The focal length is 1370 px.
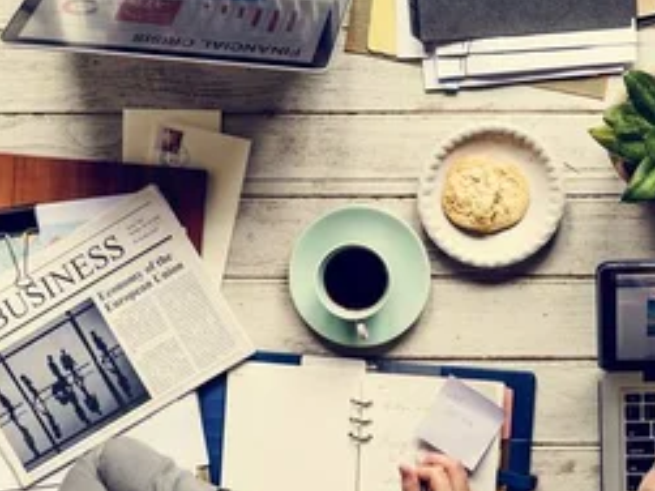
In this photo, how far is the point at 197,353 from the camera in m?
1.58

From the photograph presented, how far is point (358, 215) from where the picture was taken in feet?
5.09

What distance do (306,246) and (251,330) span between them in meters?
0.11

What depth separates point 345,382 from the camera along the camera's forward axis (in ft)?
5.12

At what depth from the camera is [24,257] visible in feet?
5.28

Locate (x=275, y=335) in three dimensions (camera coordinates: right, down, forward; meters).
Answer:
(-0.06, 0.10, 1.58)

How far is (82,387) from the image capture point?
5.28 ft

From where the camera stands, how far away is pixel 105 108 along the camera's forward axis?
1610 millimetres

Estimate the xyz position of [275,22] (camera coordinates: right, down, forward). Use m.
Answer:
(-0.06, -0.25, 1.51)

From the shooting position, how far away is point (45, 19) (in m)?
1.52

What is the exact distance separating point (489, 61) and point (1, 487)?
73cm

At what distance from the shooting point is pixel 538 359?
1.54 meters

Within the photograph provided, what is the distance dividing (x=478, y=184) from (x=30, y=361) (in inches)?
21.4

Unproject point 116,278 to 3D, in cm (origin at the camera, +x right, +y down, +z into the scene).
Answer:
(-24, 4, 160)

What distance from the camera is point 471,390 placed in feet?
5.04

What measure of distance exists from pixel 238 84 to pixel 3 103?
271 millimetres

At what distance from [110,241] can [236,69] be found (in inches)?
9.5

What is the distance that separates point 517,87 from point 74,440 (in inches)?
25.2
